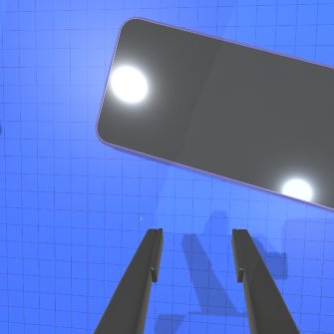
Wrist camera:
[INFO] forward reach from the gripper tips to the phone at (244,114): 43 mm
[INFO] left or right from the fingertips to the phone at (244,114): right
